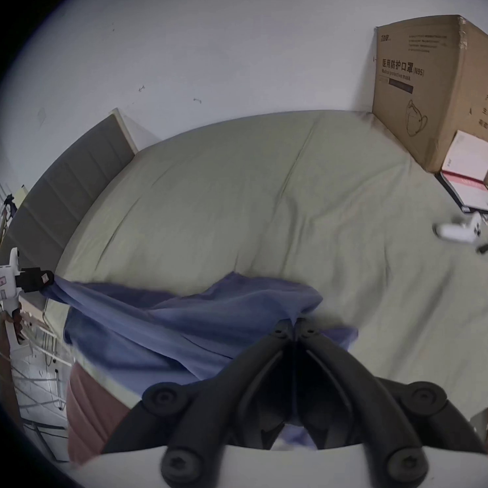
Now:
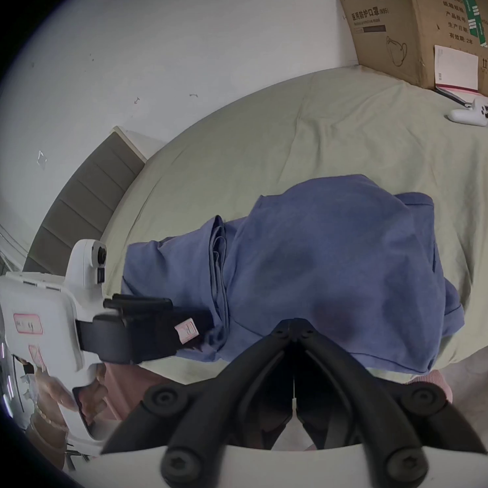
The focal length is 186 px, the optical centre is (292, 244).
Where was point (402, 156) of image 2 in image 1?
[362, 289]
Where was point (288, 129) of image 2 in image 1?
[268, 203]
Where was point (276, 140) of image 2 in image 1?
[252, 217]
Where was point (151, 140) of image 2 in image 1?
[145, 132]
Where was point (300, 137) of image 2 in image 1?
[275, 225]
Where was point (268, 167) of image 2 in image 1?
[236, 255]
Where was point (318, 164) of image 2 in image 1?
[280, 276]
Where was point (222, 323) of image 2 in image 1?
hidden
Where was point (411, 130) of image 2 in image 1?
[388, 249]
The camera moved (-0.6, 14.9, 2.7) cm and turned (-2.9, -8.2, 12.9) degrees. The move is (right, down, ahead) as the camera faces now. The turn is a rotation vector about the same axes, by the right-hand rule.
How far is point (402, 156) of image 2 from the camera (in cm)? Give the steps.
In image 1: (362, 289)
Lens distortion: too large to triangulate
Estimated depth: about 21.5 cm
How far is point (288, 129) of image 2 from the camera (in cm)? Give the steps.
In image 1: (268, 203)
Lens distortion: too large to triangulate
Estimated depth: about 35.1 cm
